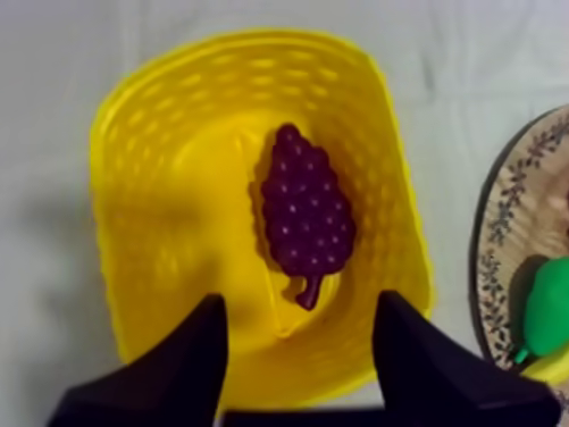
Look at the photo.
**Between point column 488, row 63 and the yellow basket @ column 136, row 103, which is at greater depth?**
Depth comparison of point column 488, row 63 and the yellow basket @ column 136, row 103: the farther is point column 488, row 63.

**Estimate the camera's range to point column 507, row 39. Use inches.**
Point column 507, row 39 sits 14.7 inches from the camera.

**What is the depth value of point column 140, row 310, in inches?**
Point column 140, row 310 has a depth from the camera of 10.7 inches.

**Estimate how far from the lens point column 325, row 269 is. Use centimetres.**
From where the picture was taken, point column 325, row 269 is about 31.8 centimetres away.

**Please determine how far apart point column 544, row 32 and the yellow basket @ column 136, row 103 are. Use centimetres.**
Straight-line distance, point column 544, row 32 to the yellow basket @ column 136, row 103: 40.0 centimetres.

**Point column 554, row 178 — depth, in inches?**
Looking through the camera, point column 554, row 178 is about 13.9 inches away.

